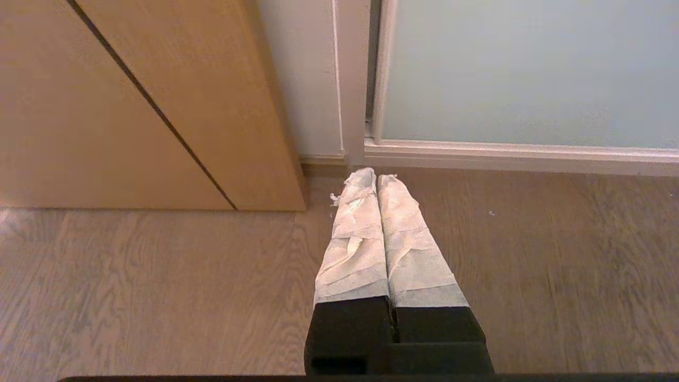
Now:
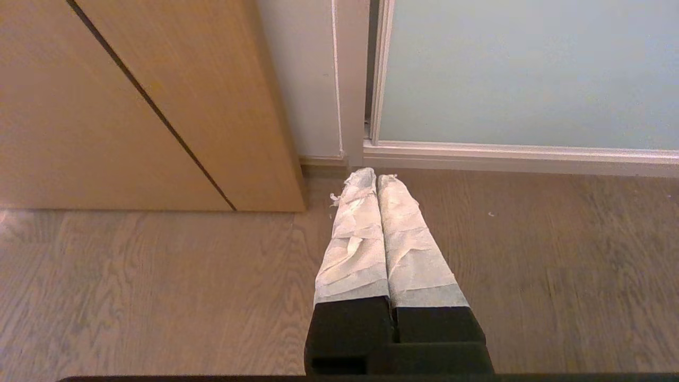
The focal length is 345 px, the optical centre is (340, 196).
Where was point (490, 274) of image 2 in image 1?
[491, 273]
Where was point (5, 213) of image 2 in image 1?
[6, 212]
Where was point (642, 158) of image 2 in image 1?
[644, 157]
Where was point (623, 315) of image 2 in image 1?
[624, 314]
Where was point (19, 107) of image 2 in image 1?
[19, 107]
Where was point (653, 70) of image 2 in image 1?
[656, 68]
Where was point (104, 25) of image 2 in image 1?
[103, 24]
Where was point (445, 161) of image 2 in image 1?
[446, 159]
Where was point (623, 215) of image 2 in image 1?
[625, 214]
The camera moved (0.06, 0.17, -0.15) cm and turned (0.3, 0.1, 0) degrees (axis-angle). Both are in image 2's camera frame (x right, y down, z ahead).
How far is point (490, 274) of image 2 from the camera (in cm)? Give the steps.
Same point in image 1: (491, 273)
Lens distortion: small
With the camera's turn undone = (491, 273) rotated by (-0.3, -0.1, 0) degrees = (490, 275)
Parallax in y = 275 − 274 = 1 px, too small to triangulate
Depth by eye ≈ 70.1 cm
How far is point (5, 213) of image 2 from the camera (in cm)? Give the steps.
Same point in image 1: (6, 212)
Lens distortion: small
With the camera's turn undone = (6, 212) rotated by (-0.3, -0.1, 0) degrees = (5, 214)
Parallax in y = 214 − 213 = 1 px, too small to triangulate
Depth by eye ≈ 77.9 cm
